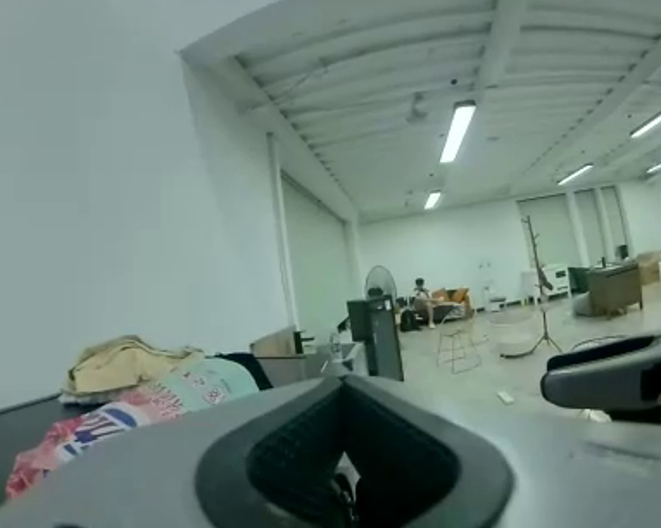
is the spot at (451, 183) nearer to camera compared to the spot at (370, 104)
No.
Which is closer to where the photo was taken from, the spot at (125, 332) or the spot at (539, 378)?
spot at (125, 332)
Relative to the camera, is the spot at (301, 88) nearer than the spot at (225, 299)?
No.
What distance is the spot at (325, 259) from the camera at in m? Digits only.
3.81
